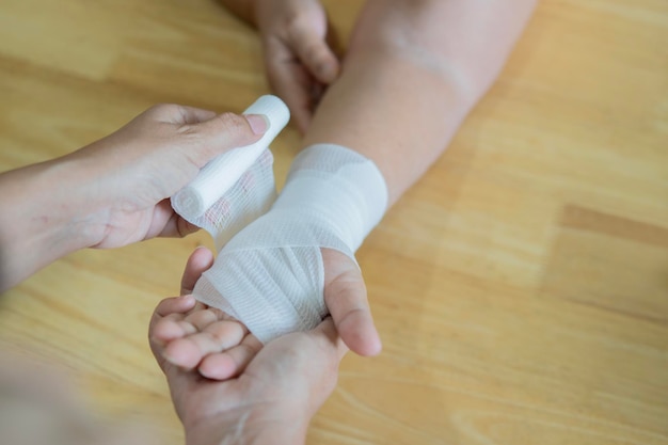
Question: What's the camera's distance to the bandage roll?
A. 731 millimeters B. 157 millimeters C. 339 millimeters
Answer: A

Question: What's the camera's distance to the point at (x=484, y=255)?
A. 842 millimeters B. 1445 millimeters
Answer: A

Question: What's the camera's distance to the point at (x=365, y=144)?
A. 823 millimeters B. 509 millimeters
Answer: A

